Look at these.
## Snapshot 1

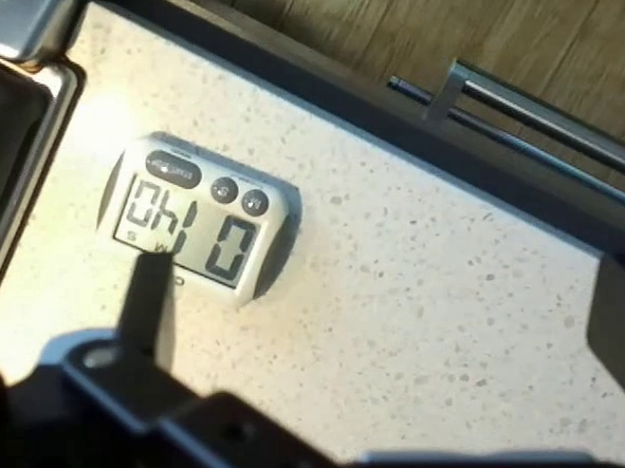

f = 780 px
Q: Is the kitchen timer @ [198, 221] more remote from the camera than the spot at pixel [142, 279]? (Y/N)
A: Y
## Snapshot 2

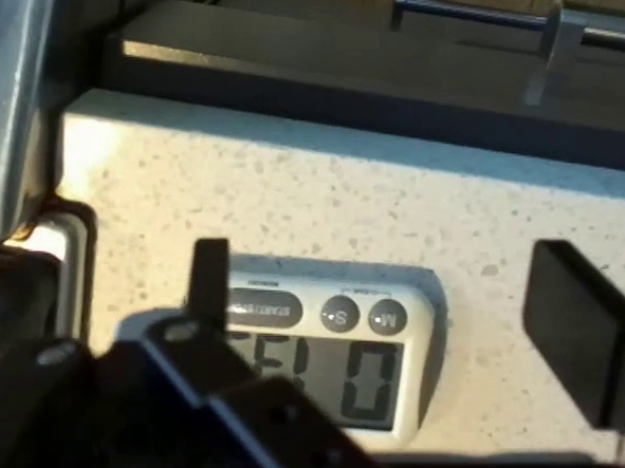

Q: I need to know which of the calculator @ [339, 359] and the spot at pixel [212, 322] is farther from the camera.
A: The calculator @ [339, 359]
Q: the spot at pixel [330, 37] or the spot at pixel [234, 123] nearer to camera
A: The spot at pixel [234, 123]
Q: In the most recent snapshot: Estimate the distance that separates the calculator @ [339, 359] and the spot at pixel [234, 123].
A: 3.3in
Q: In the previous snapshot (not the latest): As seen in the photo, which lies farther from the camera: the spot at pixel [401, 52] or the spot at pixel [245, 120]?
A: The spot at pixel [401, 52]
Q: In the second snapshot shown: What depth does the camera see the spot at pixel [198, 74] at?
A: 10.5in
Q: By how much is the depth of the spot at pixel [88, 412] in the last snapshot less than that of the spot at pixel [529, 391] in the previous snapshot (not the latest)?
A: 10.4in
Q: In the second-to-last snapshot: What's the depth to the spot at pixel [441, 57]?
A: 45.1in
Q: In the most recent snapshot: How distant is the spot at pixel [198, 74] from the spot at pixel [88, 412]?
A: 7.0in
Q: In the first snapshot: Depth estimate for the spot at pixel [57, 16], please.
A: 12.8in
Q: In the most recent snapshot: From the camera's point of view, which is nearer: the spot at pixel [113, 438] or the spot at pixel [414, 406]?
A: The spot at pixel [113, 438]
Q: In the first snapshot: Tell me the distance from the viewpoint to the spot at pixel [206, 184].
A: 13.6in
